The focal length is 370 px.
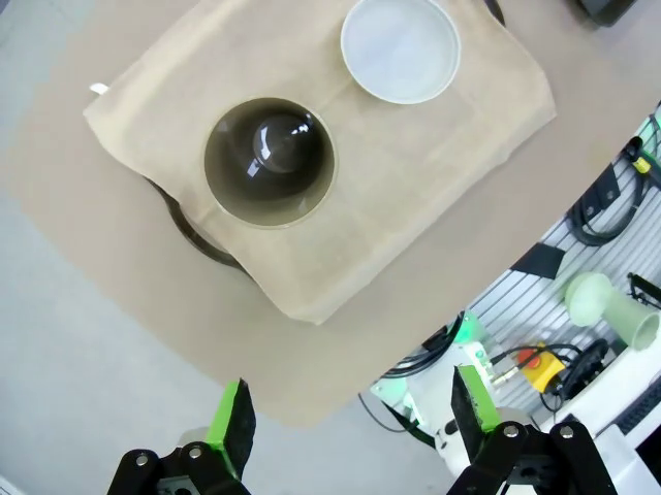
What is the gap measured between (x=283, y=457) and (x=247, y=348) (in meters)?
1.04

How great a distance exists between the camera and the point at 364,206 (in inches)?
15.64

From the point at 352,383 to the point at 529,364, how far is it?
1.296ft

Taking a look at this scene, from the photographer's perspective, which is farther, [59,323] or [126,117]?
[59,323]

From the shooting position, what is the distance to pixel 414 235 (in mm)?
424

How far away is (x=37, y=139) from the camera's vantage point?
32.3 centimetres

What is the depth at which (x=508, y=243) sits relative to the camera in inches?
17.55

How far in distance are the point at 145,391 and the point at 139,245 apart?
3.178 ft

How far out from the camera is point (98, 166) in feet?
1.15

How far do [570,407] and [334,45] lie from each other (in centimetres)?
82.6

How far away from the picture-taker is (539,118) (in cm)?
37.5

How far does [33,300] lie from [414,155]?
1.27 meters

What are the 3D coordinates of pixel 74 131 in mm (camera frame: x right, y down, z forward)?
(-295, -154, 330)

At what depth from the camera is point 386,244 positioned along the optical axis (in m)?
0.41

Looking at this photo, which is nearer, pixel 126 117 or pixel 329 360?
pixel 126 117

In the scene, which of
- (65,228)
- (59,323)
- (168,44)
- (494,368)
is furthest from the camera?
(59,323)

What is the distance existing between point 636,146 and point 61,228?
938 millimetres

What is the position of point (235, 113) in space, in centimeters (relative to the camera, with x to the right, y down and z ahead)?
(-6.5, -10.0, 22.3)

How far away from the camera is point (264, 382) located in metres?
0.48

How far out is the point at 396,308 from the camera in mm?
464

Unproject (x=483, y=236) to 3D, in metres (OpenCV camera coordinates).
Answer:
(0.183, -0.039, 0.438)

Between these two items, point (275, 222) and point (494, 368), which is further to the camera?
point (494, 368)

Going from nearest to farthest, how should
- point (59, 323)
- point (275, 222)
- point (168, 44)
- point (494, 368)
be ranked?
point (275, 222)
point (168, 44)
point (494, 368)
point (59, 323)
